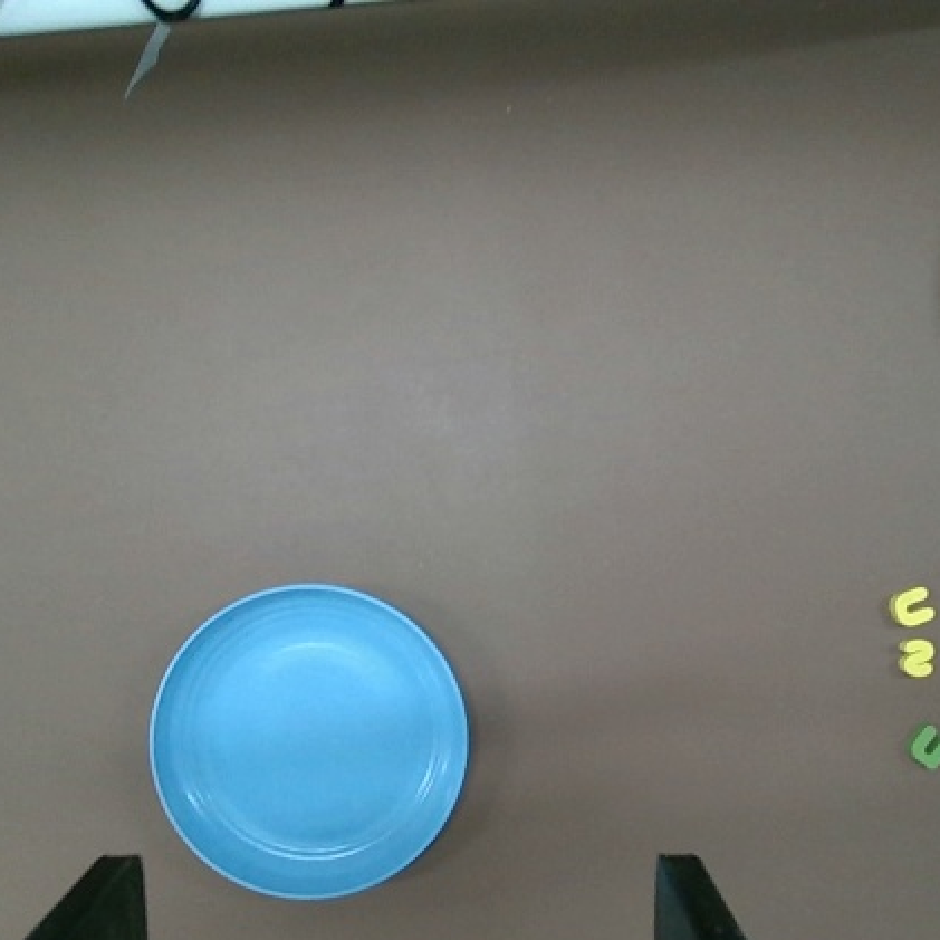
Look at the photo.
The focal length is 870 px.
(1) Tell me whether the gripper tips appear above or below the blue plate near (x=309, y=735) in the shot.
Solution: below
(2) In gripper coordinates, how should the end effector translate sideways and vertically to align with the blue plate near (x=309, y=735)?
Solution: left 3.4 inches, down 3.7 inches
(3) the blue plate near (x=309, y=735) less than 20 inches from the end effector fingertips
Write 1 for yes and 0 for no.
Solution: 1
